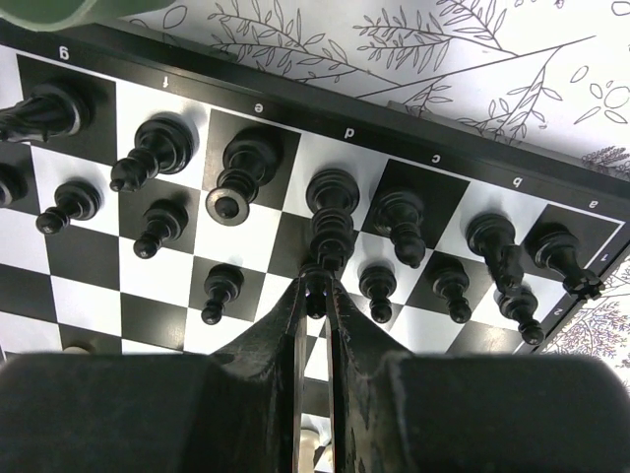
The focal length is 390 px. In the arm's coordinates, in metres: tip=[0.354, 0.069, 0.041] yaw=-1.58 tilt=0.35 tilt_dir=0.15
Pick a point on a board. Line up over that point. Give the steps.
Board: at (77, 288)
Spot straight below the gripper: (314, 290)
Error right in the picture ≈ -0.111 m
Error up in the picture ≈ -0.015 m
Picture right, in the arm's axes = (cos(yaw), sin(yaw)) = (cos(-1.58), sin(-1.58)) = (-0.009, -1.000)
Picture up, in the arm's axes = (-sin(yaw), cos(yaw)) = (1.000, -0.009)
Move = error right × picture right + error up × picture up = -0.111 × (-0.009, -1.000) + (-0.015) × (1.000, -0.009) = (-0.014, 0.111) m
Target = tip + move = (0.354, 0.069) + (-0.014, 0.111) = (0.340, 0.180) m
Length of the move = √((-0.014)² + 0.111²) = 0.112 m
Lined up before the move (within 0.02 m)? 0.112 ≥ 0.02, so no
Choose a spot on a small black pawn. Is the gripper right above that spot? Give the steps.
Small black pawn: at (77, 199)
Spot straight below the gripper: (314, 290)
Error right in the picture ≈ -0.088 m
Error up in the picture ≈ 0.034 m
Picture right, in the arm's axes = (cos(yaw), sin(yaw)) = (cos(-1.58), sin(-1.58)) = (-0.009, -1.000)
Picture up, in the arm's axes = (-sin(yaw), cos(yaw)) = (1.000, -0.009)
Move = error right × picture right + error up × picture up = -0.088 × (-0.009, -1.000) + 0.034 × (1.000, -0.009) = (0.035, 0.088) m
Target = tip + move = (0.354, 0.069) + (0.035, 0.088) = (0.389, 0.157) m
Length of the move = √(0.035² + 0.088²) = 0.095 m
Lined up (within 0.02 m)? 0.095 ≥ 0.02, so no
